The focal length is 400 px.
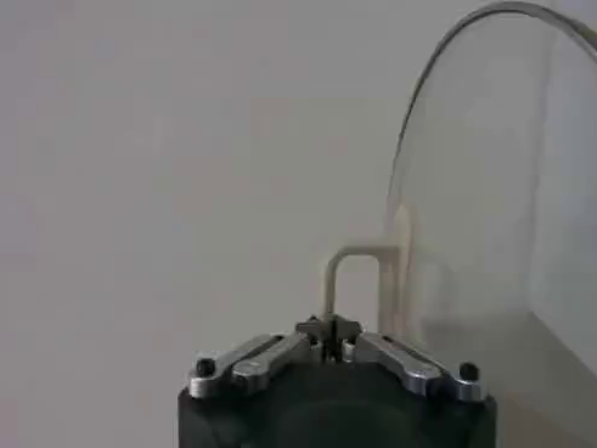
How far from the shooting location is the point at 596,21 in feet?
1.478

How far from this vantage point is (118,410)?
76.6 cm

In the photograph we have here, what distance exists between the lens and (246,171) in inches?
23.57

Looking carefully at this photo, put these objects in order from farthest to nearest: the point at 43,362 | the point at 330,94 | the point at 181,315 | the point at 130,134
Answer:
the point at 43,362 → the point at 181,315 → the point at 130,134 → the point at 330,94

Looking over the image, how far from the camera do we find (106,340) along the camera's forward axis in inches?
28.57

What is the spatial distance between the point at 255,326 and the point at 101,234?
295 mm

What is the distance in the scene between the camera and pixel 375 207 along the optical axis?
22.92 inches

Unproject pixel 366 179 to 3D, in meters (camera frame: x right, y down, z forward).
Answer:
(0.098, -0.063, 0.574)

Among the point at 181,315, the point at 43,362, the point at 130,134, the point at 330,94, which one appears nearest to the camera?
the point at 330,94

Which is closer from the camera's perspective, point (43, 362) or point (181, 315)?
point (181, 315)

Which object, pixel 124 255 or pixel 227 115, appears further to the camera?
pixel 124 255

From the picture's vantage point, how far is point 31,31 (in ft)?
1.949

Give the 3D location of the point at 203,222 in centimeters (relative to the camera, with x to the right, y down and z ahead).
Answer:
(-14.7, -0.3, 63.1)

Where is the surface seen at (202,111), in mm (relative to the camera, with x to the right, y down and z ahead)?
(-138, -163, 586)

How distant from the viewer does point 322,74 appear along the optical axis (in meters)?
0.547

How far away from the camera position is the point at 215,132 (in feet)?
1.939

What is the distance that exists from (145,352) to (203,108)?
17.24 inches

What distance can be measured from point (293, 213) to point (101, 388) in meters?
0.513

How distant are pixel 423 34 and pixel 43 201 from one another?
632 mm

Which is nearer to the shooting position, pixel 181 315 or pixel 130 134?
pixel 130 134

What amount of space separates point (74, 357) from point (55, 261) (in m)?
0.187

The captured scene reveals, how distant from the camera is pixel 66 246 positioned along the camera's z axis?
2.225 feet

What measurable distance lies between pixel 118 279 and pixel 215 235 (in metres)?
0.197
